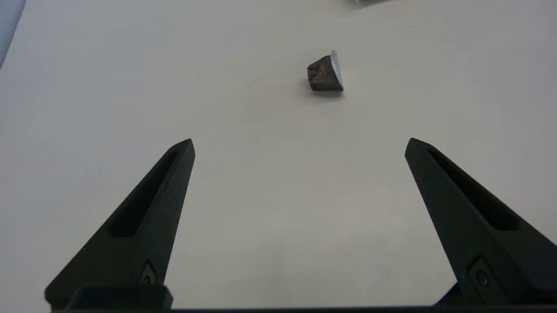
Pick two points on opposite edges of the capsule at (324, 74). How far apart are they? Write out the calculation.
Physical span: about 2.8 cm
Opposite edges: (321, 58), (327, 91)
Span in the image = sqrt((327 - 321)^2 + (91 - 58)^2) = 34 px
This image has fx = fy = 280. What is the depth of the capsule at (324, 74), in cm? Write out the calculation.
Depth = focal length * physical span / span in the image = 280 * 2.8 / 34 = 23.1 cm
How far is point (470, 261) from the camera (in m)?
0.080
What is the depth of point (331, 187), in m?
0.216
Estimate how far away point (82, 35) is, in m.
0.335
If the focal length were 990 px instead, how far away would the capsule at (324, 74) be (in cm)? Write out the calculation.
Depth = focal length * physical span / span in the image = 990 * 2.8 / 34 = 81.5 cm
